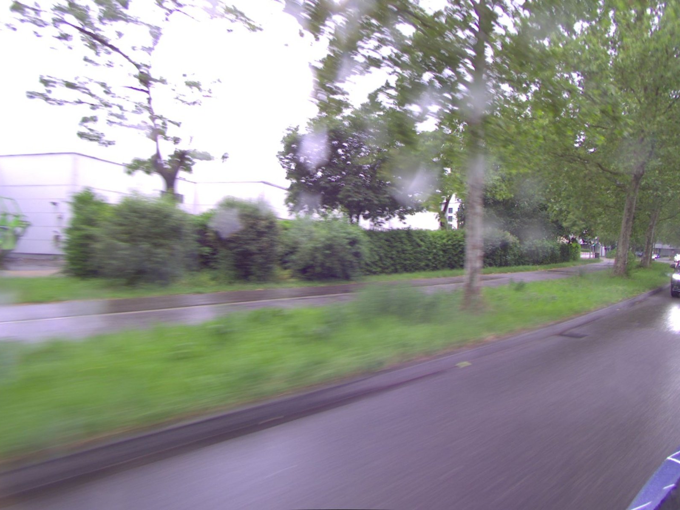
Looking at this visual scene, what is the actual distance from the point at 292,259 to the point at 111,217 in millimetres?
6211

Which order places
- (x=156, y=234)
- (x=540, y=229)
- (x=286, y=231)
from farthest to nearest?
(x=540, y=229)
(x=286, y=231)
(x=156, y=234)

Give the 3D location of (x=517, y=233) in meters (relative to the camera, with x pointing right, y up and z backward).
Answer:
(15.54, 1.83, -36.91)

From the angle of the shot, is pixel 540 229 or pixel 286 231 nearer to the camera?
pixel 286 231

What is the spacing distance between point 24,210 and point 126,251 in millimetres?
18479

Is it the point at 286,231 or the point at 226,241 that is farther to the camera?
the point at 286,231

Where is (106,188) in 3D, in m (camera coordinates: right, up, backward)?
(-14.13, 3.87, -25.64)

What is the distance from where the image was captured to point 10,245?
21.4m

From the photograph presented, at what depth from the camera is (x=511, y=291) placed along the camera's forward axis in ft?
41.5

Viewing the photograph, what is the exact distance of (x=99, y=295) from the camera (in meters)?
10.3

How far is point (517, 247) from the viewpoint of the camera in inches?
1357

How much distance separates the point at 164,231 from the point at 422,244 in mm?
15476

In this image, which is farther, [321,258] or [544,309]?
[321,258]

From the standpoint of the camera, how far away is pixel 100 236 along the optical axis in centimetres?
1095

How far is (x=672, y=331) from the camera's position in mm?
8051

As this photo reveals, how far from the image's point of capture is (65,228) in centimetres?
1366

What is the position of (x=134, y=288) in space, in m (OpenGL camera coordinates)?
(-5.67, -0.90, -11.66)

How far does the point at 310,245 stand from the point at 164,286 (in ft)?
16.0

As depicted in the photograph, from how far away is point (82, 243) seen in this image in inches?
519

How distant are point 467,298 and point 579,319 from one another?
238cm

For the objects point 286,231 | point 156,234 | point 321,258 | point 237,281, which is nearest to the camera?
point 156,234

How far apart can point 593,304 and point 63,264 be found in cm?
1542

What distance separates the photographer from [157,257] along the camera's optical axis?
37.5 ft
